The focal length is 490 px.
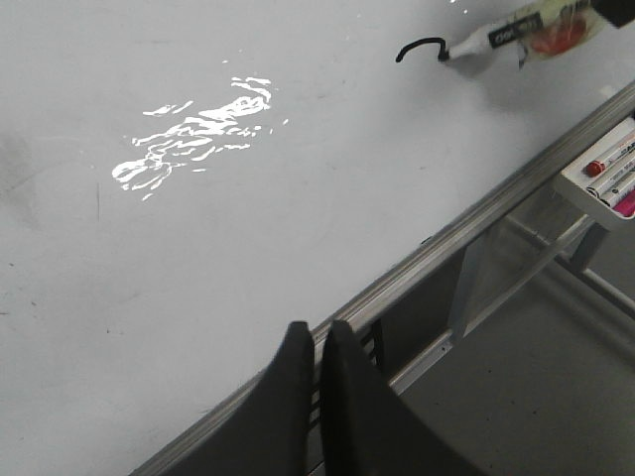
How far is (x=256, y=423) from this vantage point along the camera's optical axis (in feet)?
0.234

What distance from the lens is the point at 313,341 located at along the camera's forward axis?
10.0 cm

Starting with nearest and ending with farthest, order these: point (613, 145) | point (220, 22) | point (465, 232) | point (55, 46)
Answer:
point (55, 46), point (220, 22), point (465, 232), point (613, 145)

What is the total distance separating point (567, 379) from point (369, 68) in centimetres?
103.1

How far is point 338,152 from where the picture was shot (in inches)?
10.97

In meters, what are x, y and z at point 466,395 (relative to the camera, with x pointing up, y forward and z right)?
(-0.380, 1.058, 0.319)

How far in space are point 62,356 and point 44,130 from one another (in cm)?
10.4

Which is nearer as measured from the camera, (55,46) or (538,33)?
(55,46)

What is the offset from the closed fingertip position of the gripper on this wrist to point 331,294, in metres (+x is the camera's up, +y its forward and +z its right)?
(-0.012, 0.173, 0.009)

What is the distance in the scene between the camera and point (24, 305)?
0.220 metres

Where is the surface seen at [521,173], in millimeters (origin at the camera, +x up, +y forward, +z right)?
(31, 340, 141)

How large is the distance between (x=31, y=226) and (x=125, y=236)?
0.126 feet

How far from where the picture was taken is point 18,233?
0.214 meters

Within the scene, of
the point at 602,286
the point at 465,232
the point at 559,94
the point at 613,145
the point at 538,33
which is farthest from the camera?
the point at 602,286

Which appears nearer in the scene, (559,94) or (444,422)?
(559,94)

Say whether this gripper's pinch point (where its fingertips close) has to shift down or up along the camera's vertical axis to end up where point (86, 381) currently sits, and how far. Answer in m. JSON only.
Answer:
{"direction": "down", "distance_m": 0.045}

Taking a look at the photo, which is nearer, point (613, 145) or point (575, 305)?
point (613, 145)

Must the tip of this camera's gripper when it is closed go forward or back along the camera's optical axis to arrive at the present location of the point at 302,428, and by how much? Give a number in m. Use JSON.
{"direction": "back", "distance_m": 0.045}

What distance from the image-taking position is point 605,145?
0.540m

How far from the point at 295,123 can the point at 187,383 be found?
149 millimetres

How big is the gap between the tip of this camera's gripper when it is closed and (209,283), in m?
0.150

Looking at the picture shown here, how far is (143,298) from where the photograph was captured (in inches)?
9.52

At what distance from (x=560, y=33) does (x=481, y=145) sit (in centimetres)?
8.1

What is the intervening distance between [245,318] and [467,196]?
0.165 meters

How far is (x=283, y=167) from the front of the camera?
0.869 ft

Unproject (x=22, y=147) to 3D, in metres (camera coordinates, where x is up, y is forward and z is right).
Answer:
(0.030, 0.209, -0.125)

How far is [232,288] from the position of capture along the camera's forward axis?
26.2 centimetres
